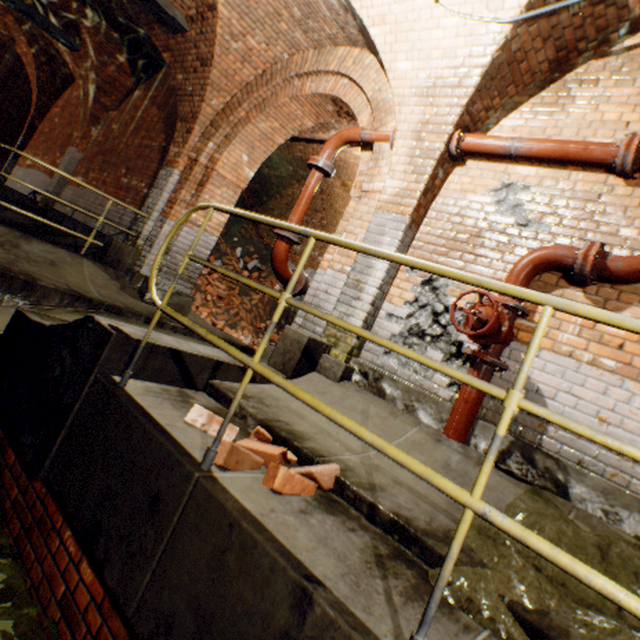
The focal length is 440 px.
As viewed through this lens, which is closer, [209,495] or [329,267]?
[209,495]

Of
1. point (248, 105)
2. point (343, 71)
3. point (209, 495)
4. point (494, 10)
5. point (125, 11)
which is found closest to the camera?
point (209, 495)

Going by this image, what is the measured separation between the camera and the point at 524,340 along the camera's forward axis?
3.67 meters

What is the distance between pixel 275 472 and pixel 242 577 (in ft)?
1.87

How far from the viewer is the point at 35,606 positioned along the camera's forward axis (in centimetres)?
281

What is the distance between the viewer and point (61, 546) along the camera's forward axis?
2.85 m

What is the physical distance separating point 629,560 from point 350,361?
270cm

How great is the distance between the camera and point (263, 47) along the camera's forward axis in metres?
6.83

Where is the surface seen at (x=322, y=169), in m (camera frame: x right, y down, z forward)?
(0.05, -1.96, 5.56)

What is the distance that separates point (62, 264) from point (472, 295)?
578cm

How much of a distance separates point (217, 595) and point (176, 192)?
6.96 meters

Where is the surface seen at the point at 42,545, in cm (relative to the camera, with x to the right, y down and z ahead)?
(-164, 132, 297)

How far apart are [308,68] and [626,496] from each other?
6.57 meters

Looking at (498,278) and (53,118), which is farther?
(53,118)

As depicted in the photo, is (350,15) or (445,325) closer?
(445,325)

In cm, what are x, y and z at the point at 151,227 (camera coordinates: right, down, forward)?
(-289, -165, 787)

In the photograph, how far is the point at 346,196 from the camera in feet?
37.6

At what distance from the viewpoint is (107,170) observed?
10.0m

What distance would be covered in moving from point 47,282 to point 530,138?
585 centimetres

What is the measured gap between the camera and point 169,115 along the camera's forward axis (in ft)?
29.8

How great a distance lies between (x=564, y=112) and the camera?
12.9 feet

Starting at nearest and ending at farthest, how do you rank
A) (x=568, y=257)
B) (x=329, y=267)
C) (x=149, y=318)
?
(x=568, y=257) → (x=329, y=267) → (x=149, y=318)

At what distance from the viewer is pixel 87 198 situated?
10174 millimetres
